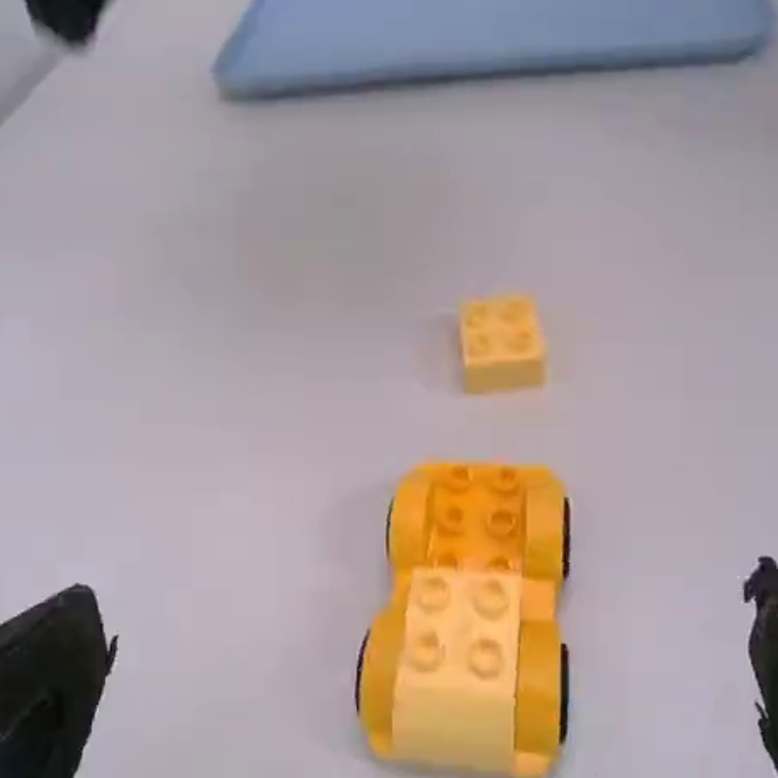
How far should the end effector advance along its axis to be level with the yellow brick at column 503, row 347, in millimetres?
178 millimetres or so.
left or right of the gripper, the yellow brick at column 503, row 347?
Right for the yellow brick at column 503, row 347.
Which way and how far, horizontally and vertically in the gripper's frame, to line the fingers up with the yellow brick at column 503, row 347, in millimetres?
You'd move 31 millimetres right and 35 millimetres down.
